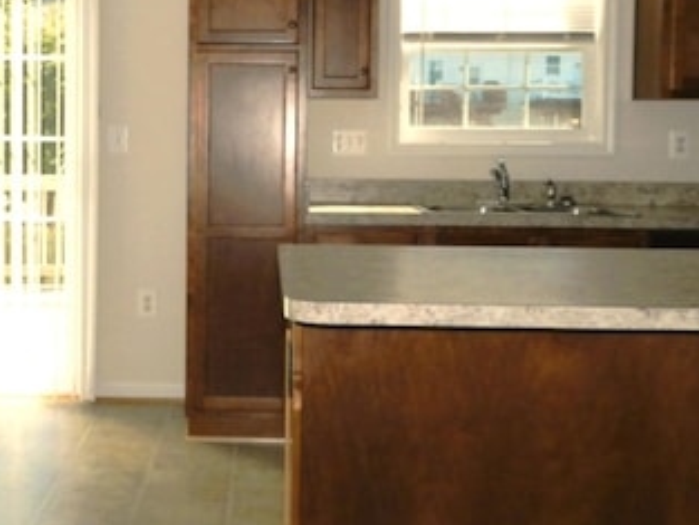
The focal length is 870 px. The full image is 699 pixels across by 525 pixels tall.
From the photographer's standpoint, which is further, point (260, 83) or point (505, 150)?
point (505, 150)

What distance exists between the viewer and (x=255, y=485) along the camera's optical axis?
332 cm

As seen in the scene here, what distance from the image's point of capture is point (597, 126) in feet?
14.3

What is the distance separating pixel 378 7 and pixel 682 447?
2.67 m

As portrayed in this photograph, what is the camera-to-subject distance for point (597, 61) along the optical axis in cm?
434

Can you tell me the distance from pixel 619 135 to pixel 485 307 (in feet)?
9.36

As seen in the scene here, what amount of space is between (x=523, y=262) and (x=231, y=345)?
5.64 feet

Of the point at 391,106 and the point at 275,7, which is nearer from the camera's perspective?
the point at 275,7

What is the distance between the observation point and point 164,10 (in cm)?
403

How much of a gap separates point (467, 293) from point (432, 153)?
8.15 ft

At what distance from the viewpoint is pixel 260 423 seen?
379 centimetres

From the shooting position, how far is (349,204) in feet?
13.8

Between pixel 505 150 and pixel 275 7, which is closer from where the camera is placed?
pixel 275 7

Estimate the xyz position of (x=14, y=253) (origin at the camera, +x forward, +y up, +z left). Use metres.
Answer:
(4.00, 0.04, 1.59)

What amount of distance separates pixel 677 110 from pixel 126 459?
3003 millimetres

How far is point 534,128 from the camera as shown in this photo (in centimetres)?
438

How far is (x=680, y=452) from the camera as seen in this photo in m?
1.94

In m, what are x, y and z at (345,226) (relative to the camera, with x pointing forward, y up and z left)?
(3.66, 0.15, 0.03)

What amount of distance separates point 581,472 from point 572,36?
2.90 metres

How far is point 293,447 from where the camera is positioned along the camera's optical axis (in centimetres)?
192

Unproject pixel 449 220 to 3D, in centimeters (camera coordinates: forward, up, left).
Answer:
(370, 18, -41)
